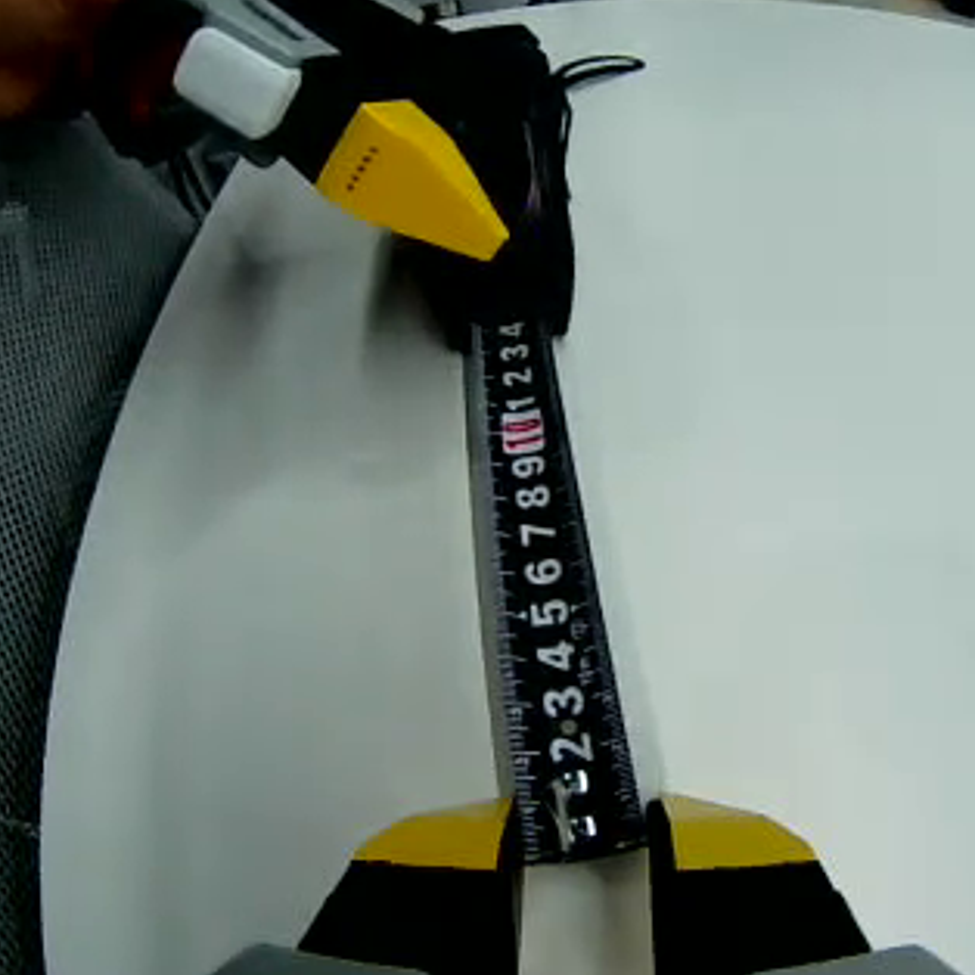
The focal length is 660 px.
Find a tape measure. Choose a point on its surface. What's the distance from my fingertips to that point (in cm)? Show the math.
Where the fingertips would meet: pixel (583, 793), depth ≈ 12.5 cm
Tape measure: pixel (563, 746), depth ≈ 11.8 cm
Ahead = object depth − fingertip depth = 11.8 − 12.5 = -0.7 cm
Right of the fingertips ≈ -0.4 cm
Down from the fingertips ≈ -1.4 cm
Straight-line distance = √(ahead² + right² + down²) = √((-0.7)² + (-0.4)² + (-1.4)²) = 1.6 cm
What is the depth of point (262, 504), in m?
0.173
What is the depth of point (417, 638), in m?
0.149
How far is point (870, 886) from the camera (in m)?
0.109
